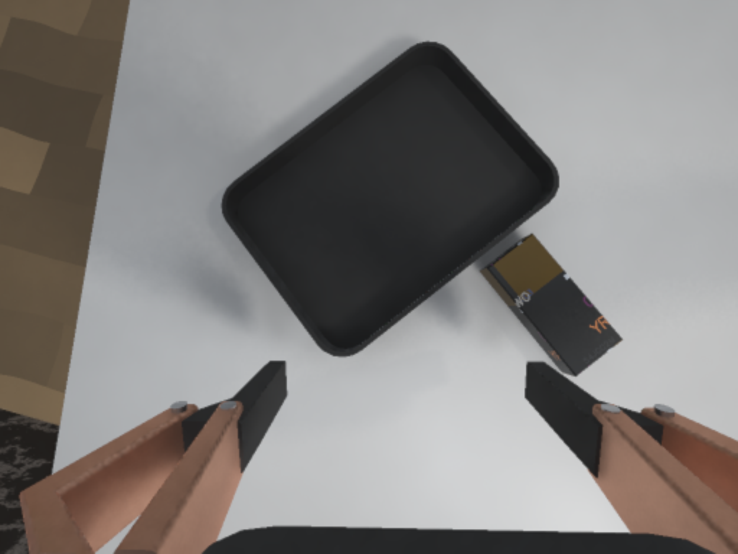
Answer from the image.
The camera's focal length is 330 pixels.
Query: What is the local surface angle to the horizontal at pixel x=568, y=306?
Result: 0 deg
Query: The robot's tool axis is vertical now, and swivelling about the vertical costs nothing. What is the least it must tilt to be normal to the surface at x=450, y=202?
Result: 0 deg
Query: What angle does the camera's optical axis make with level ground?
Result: 83 deg
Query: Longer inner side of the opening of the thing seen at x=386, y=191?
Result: 14.6 centimeters
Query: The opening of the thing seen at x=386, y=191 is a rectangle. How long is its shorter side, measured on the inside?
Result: 10.6 centimeters
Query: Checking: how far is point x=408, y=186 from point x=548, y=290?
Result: 9.0 centimeters
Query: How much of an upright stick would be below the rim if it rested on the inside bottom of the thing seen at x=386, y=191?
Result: 1.4 centimeters
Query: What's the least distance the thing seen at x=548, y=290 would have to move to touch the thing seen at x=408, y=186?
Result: 0.6 centimeters
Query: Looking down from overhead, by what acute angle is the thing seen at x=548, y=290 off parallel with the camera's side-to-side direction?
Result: 53 deg
